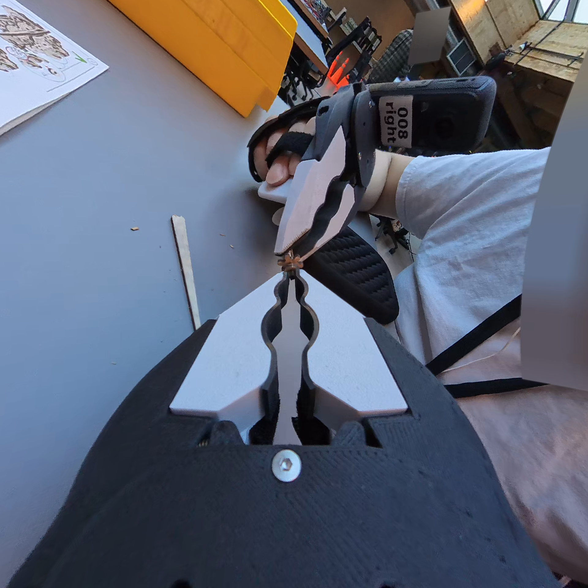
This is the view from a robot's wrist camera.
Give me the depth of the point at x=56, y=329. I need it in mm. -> 107 mm
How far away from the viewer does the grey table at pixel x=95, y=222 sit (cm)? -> 14.0 cm
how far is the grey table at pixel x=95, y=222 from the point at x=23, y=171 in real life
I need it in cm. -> 3.9 cm
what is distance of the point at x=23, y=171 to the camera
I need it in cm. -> 12.9 cm
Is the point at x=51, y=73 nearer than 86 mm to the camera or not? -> nope
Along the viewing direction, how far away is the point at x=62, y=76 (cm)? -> 17.5 cm
